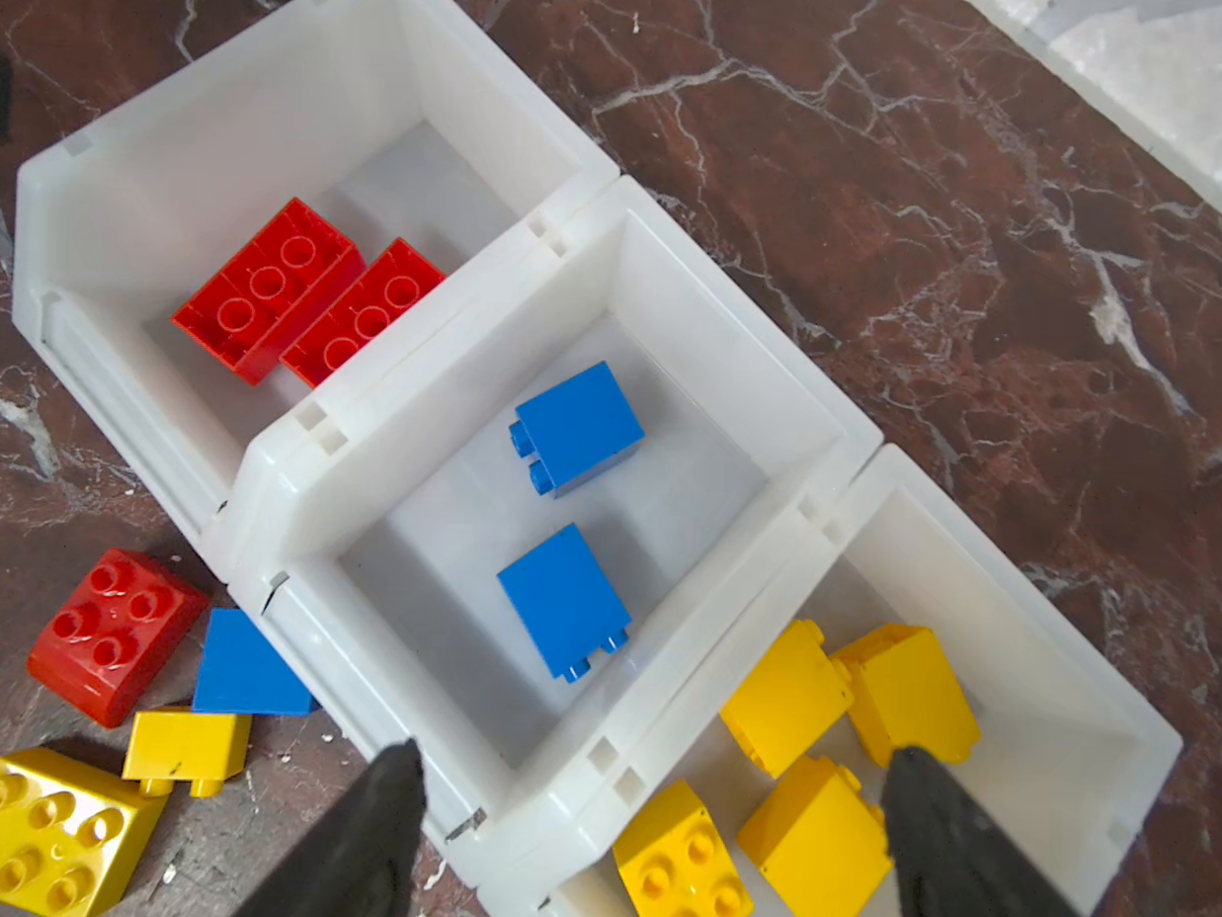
What sign is the blue lego at (245, 679)'s horizontal offset from centre if rightward counts as positive, positive or negative? -> Negative.
To stack the red studded plastic brick at (290, 272) on top of the blue plastic brick at (574, 614), which way across the picture must the red studded plastic brick at (290, 272) be moved, right or left? -> Right.
To shift a digital zoom from framing the blue lego at (245, 679) to framing the blue plastic brick at (574, 614), which horizontal direction must the view pan in the image, left or right? -> Right.
If the image is revealed gradually from the bottom up, which of the blue lego at (245, 679) or the red lego at (403, 276) appears first? -> The blue lego.
